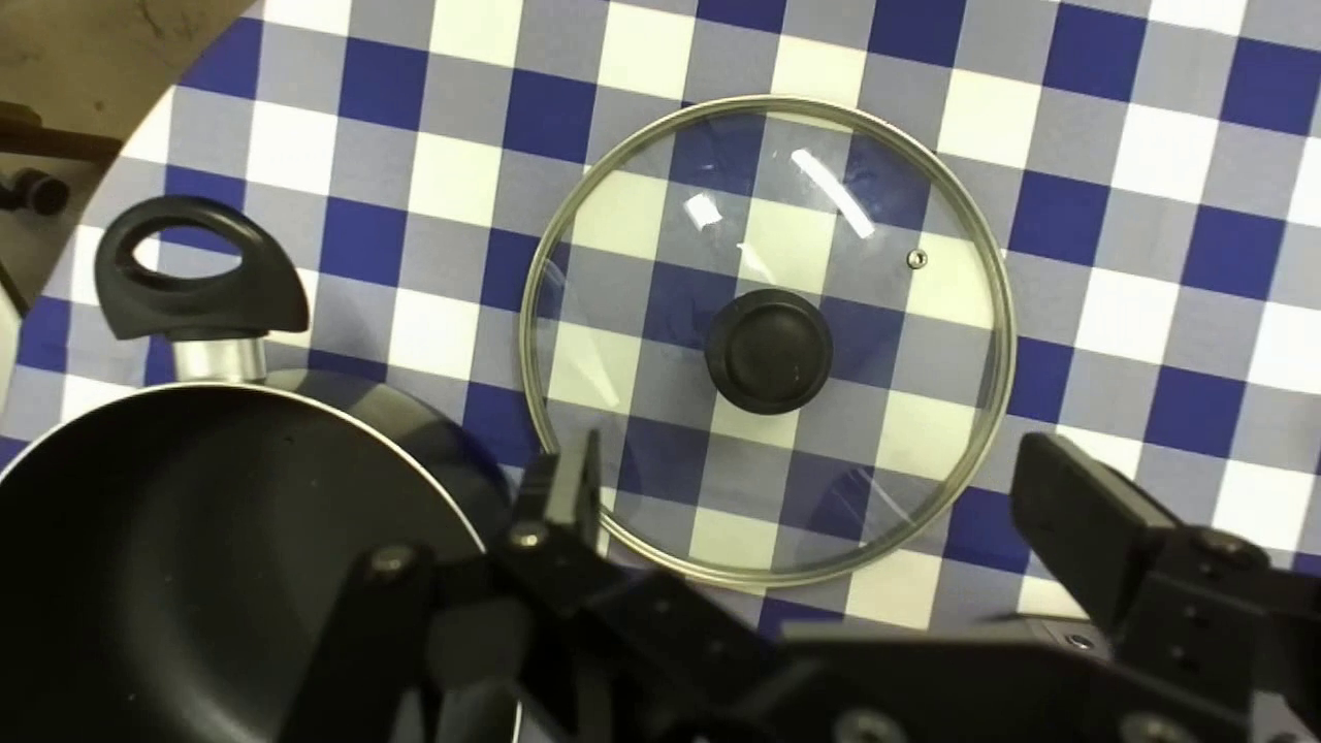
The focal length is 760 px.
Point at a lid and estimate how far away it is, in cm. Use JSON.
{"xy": [768, 328], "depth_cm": 33.3}
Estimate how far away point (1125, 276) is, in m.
0.371
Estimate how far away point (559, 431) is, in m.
0.393
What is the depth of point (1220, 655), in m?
0.086
